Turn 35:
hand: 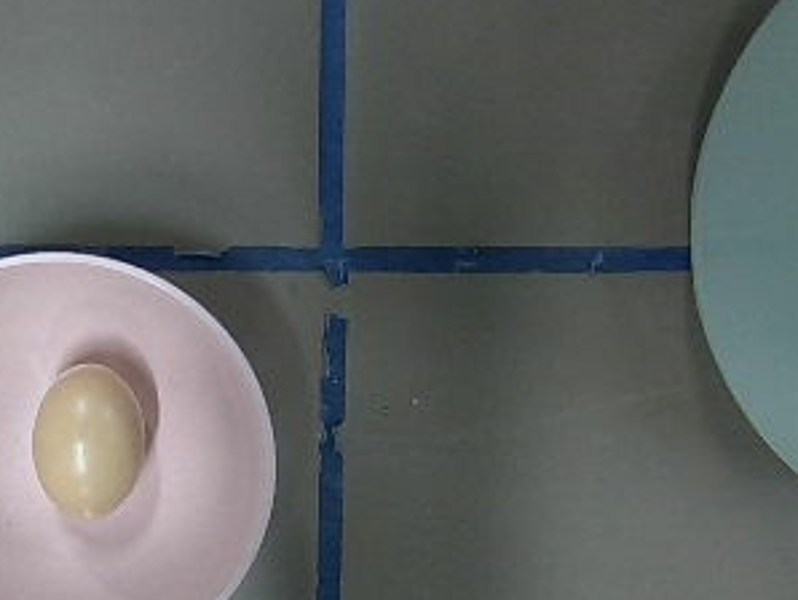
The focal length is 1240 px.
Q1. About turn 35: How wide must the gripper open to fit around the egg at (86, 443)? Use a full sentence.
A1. The egg at (86, 443) is approximately 4.2 cm in width.

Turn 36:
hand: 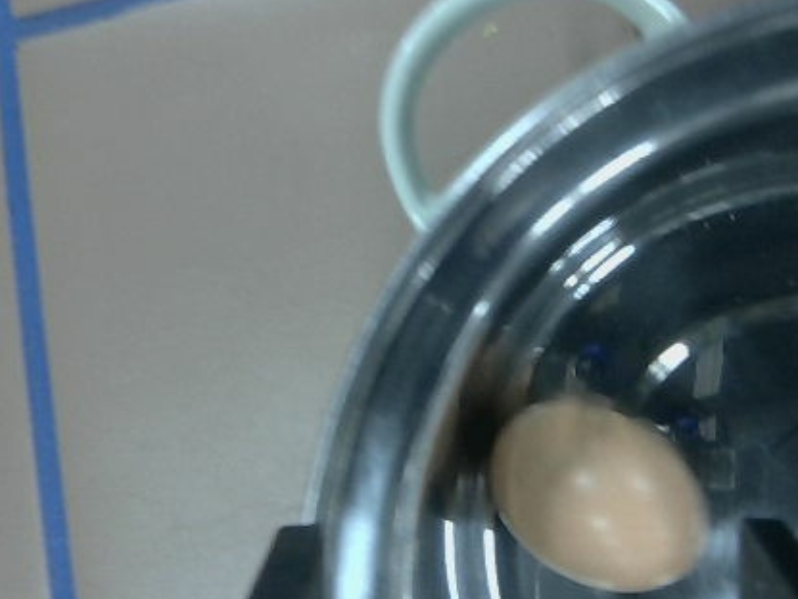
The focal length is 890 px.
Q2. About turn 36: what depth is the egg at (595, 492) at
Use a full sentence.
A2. From where the picture was taken, the egg at (595, 492) is about 22.5 cm away.

